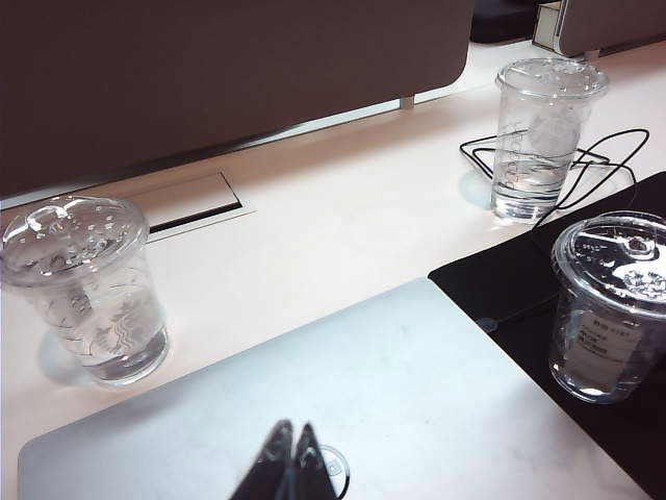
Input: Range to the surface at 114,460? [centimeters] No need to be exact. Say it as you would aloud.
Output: thirty centimetres
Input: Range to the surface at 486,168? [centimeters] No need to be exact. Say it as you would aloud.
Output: fifty-nine centimetres
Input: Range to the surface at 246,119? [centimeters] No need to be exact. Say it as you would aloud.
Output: sixty-three centimetres
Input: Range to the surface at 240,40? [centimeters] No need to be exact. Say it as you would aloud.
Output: fifty-seven centimetres
